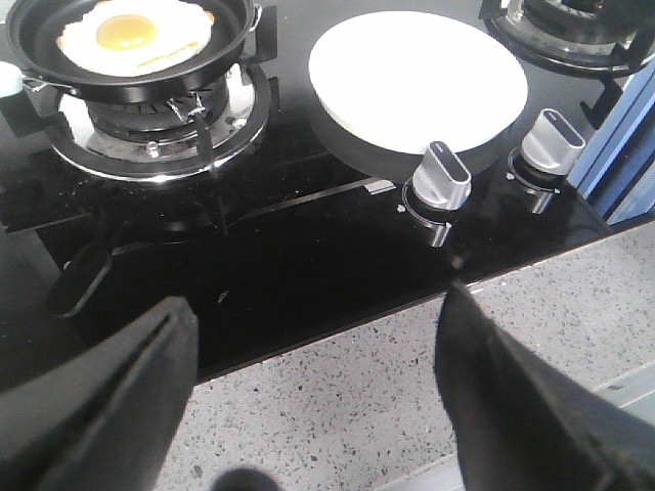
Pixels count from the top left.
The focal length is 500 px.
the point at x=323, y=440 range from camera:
26.5 centimetres
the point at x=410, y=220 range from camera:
35.5 centimetres
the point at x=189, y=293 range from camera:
31.1 centimetres
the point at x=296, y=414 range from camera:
27.2 centimetres
